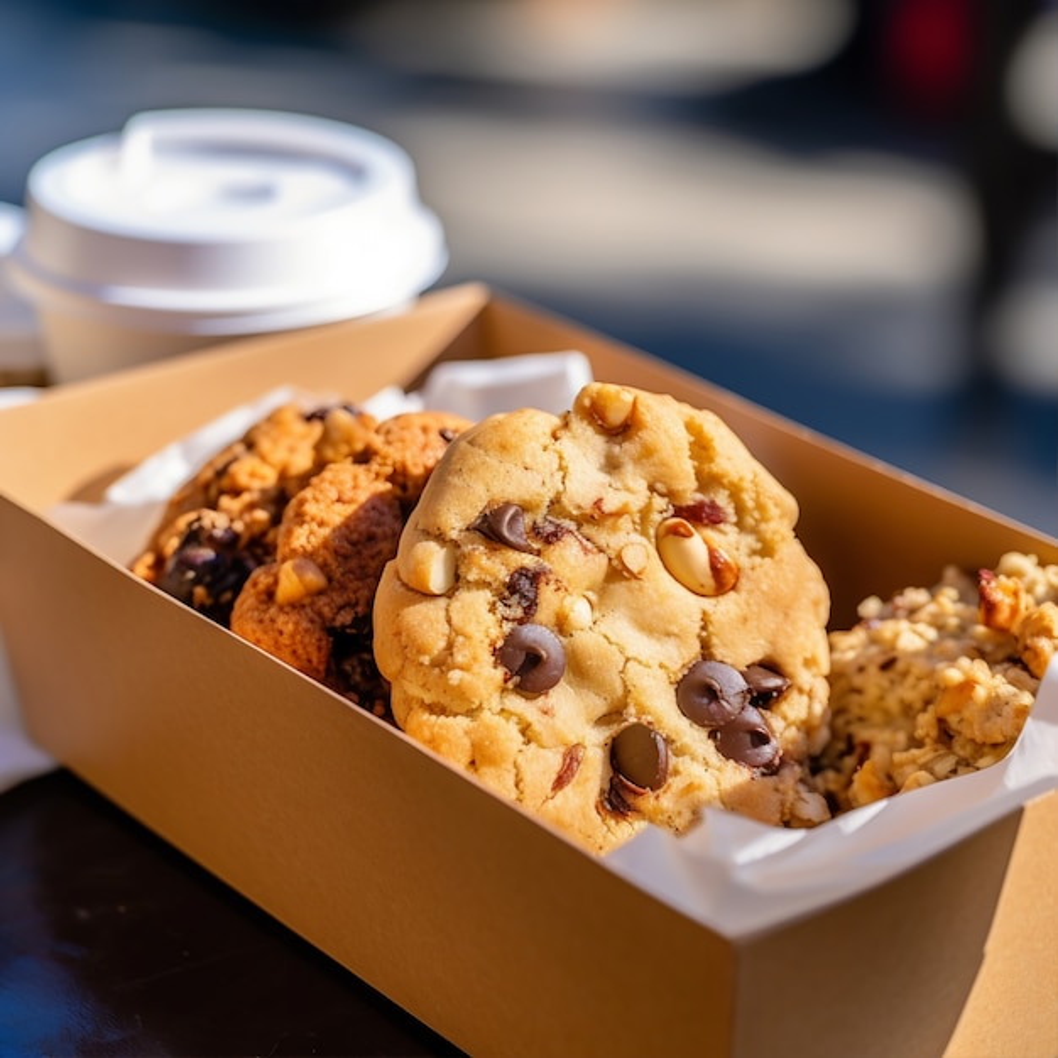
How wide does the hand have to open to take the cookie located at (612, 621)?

roughly 0.081 meters

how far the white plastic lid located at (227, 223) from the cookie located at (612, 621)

roughly 0.166 meters

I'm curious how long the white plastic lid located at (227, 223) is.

roughly 0.088 meters

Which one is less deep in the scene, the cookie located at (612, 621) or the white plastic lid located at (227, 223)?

the cookie

